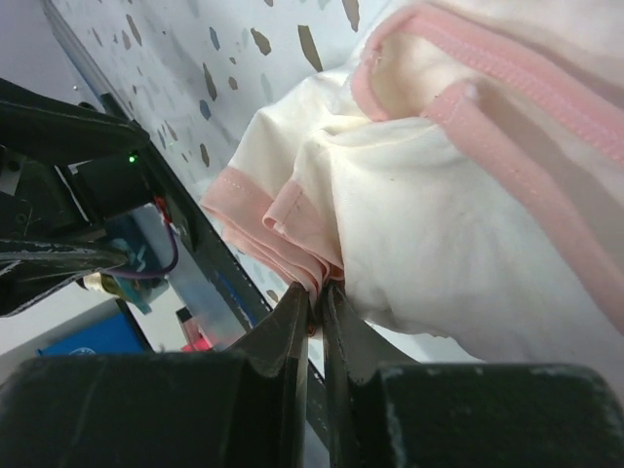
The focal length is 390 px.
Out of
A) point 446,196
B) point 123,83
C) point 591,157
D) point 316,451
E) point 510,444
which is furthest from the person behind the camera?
point 316,451

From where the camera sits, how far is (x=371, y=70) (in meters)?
0.091

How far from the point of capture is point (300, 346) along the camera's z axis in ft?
0.286

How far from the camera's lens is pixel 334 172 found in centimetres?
11.9

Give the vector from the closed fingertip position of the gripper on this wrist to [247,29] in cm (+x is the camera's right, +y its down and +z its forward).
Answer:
(-2.7, -10.1, 0.0)

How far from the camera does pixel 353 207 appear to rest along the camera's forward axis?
0.117 meters

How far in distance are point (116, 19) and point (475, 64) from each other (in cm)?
30.3

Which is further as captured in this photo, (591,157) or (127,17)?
(127,17)

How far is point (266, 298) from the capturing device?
0.311 meters

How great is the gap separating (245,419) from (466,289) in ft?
0.263

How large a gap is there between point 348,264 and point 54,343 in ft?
7.936

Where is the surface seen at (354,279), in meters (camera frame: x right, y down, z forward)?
(0.011, 0.013, 0.125)

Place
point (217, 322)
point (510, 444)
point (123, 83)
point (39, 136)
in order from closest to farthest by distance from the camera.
point (510, 444), point (39, 136), point (123, 83), point (217, 322)

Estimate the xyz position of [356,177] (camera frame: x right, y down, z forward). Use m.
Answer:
(0.011, -0.018, 0.113)

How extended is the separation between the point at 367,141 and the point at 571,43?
49 millimetres

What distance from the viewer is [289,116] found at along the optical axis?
12.7 cm

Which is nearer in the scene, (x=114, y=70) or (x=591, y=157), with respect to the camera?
(x=591, y=157)

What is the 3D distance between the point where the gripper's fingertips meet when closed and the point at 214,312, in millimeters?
424

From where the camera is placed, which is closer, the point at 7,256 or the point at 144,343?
the point at 7,256

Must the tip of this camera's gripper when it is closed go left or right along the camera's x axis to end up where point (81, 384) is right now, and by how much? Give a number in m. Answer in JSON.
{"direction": "left", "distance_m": 0.019}

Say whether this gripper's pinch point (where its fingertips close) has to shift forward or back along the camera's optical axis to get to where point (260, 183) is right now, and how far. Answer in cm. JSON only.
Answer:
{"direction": "back", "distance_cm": 1.9}

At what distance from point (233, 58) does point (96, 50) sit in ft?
1.031

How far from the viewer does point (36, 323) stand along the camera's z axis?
6.423 ft

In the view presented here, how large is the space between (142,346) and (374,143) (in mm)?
2369

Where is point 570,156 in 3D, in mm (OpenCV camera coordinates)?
(50, -17, 75)

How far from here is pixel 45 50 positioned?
533 mm

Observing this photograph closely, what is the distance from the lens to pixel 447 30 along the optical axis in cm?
8.0
